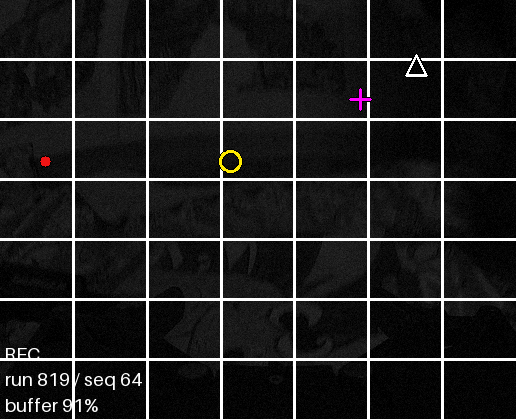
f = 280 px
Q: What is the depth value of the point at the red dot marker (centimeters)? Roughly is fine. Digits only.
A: 57
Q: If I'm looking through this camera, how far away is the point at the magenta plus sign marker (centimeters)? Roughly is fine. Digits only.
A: 58
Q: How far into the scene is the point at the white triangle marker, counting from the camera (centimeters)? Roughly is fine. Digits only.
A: 54
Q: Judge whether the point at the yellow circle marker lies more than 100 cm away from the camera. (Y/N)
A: N
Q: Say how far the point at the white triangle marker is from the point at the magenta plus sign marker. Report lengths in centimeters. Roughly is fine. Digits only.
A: 18
